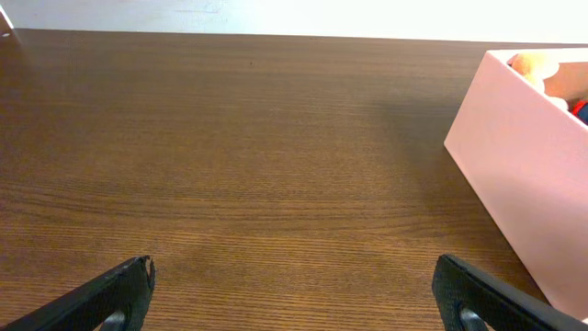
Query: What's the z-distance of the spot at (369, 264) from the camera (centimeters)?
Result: From where the picture was taken, the spot at (369, 264) is about 22.2 cm away.
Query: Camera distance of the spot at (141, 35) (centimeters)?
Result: The spot at (141, 35) lies at roughly 54.3 cm from the camera.
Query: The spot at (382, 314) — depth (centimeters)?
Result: The depth of the spot at (382, 314) is 19.5 cm.
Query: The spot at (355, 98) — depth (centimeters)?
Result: Judging by eye, the spot at (355, 98) is 38.9 cm from the camera.
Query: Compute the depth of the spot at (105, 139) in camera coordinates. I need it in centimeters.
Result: In this image, the depth of the spot at (105, 139) is roughly 32.3 cm.
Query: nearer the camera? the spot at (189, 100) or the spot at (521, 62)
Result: Between the spot at (189, 100) and the spot at (521, 62), the one closer to the camera is the spot at (521, 62).
